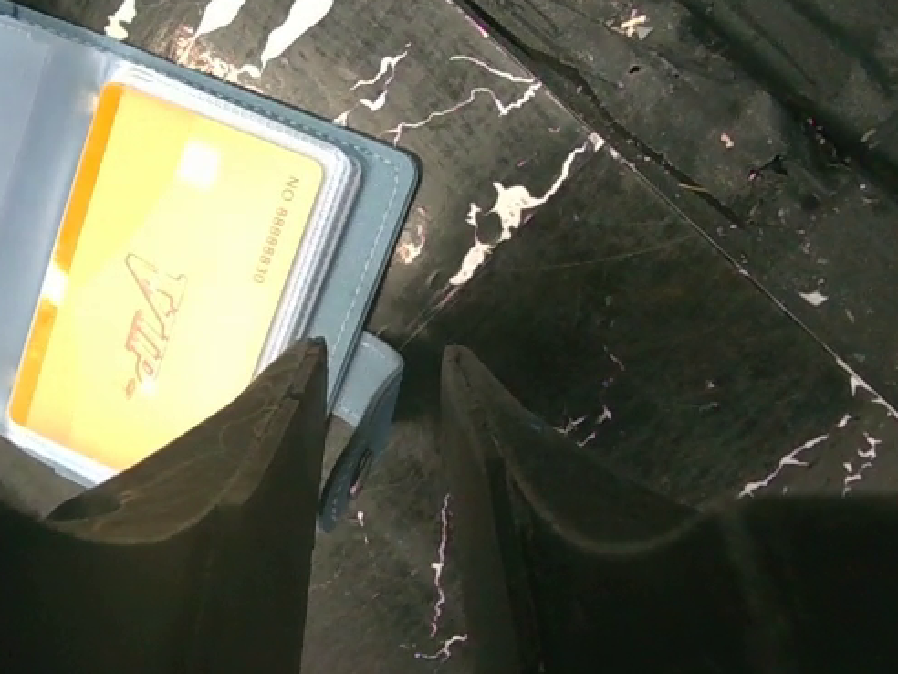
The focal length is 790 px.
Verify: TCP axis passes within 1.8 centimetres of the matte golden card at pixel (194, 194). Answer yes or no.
no
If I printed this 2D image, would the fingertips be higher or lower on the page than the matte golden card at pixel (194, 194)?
lower
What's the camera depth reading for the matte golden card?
17.3 centimetres
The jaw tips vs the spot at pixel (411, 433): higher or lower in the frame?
higher
